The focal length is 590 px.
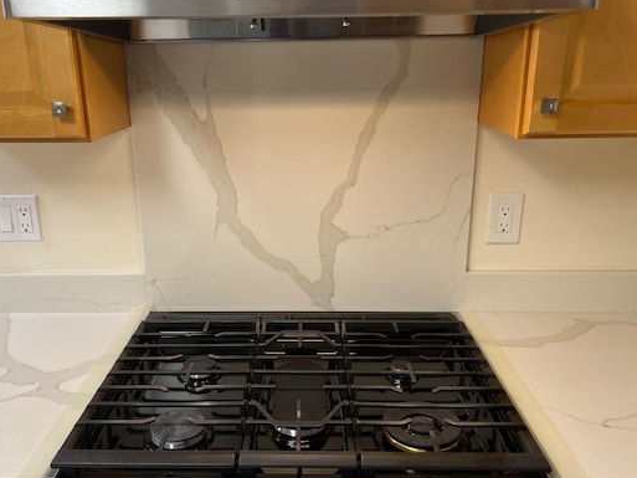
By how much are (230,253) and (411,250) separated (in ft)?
1.46

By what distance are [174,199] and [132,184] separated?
4.4 inches

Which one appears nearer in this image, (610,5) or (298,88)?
(610,5)

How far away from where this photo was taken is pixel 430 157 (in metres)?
1.41

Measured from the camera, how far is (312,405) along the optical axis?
109 centimetres

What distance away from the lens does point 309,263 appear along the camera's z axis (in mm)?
1462

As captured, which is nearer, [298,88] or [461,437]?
[461,437]

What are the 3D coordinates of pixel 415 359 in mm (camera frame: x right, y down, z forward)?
(208, 260, 1286)

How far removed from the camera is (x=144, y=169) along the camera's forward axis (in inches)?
55.1

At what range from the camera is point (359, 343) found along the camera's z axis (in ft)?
4.36

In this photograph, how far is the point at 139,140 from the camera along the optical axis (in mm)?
1380

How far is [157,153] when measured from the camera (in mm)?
1391

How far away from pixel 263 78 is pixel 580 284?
91cm

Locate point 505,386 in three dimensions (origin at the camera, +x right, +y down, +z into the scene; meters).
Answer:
(0.36, 0.28, 1.15)

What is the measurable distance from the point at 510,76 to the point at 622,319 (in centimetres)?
69

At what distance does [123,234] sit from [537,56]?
0.99m

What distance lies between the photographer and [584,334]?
1.37 meters

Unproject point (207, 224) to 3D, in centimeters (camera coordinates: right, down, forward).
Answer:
(-27, -4, 144)

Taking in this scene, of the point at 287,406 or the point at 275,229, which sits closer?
the point at 287,406

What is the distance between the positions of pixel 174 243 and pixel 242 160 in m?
0.27

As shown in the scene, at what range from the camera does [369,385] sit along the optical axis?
1163 mm
